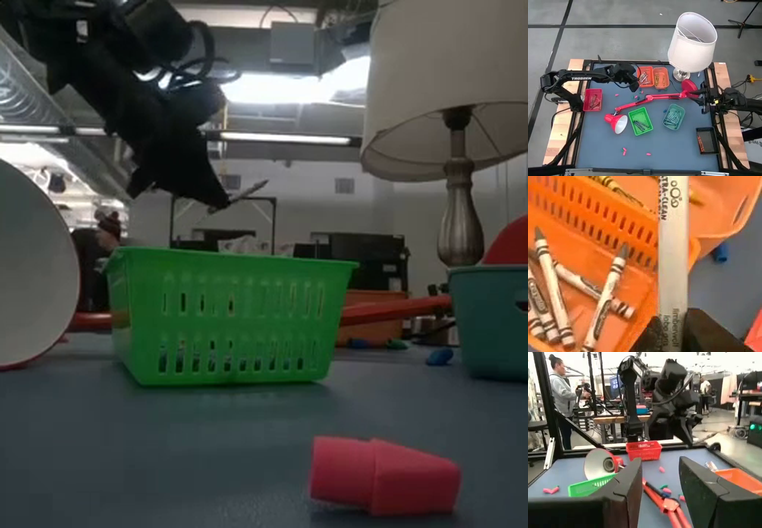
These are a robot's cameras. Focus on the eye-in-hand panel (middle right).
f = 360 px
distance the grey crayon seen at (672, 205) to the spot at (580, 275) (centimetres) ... 18
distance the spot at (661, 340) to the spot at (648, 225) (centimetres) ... 16
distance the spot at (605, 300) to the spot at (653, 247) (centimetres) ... 5
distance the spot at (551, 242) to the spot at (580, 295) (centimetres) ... 5
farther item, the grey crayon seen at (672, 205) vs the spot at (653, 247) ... spot at (653, 247)
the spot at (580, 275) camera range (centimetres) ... 27
